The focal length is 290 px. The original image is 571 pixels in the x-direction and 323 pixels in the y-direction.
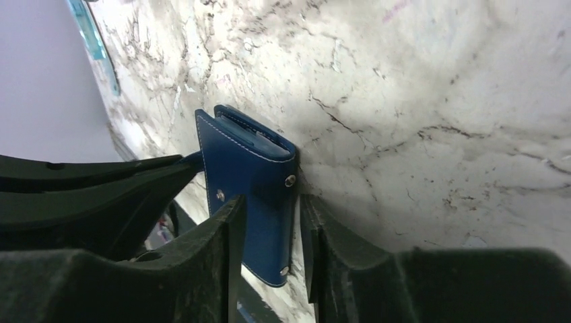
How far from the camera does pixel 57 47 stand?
0.558m

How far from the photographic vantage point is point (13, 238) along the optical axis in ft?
0.430

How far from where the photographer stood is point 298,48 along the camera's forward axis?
4.79 inches

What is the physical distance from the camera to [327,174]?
0.442 feet

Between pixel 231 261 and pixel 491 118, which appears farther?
pixel 231 261

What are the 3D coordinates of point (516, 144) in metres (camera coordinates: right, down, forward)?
(0.058, -0.005, 0.074)

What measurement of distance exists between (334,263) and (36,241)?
0.154m

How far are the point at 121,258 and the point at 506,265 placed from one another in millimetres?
216

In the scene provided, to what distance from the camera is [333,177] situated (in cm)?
13.2

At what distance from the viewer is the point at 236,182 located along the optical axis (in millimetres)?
170

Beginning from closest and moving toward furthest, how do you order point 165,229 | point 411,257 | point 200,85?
point 411,257
point 200,85
point 165,229

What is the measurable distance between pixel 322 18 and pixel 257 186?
0.282ft

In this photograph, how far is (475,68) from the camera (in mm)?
75

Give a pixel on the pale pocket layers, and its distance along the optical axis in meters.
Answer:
(255,136), 0.156 meters

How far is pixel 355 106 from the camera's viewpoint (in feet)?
0.360

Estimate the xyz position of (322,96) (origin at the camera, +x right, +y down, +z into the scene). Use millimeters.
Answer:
(14, -28, 121)

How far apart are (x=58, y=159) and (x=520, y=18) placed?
0.796 m

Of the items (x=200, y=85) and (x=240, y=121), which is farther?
(x=200, y=85)
